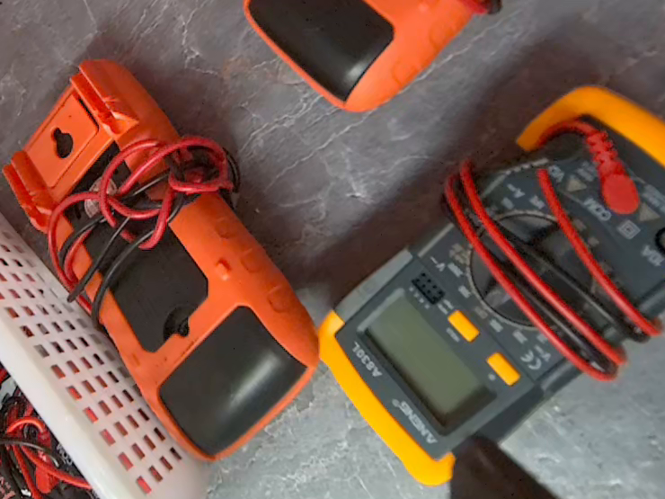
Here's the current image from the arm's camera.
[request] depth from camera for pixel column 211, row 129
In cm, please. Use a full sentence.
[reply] Pixel column 211, row 129 appears at a camera distance of 29.6 centimeters.
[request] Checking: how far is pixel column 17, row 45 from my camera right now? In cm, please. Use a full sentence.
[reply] From the lens, pixel column 17, row 45 is about 31.0 centimeters away.
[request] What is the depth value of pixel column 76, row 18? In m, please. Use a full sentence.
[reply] From where the picture was taken, pixel column 76, row 18 is about 0.301 meters away.
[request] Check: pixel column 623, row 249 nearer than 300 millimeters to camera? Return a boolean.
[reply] true
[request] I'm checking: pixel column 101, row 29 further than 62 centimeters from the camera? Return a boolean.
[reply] false
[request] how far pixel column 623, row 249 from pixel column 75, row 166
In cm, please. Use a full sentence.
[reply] A straight line from pixel column 623, row 249 to pixel column 75, row 166 would be 21.5 centimeters long.
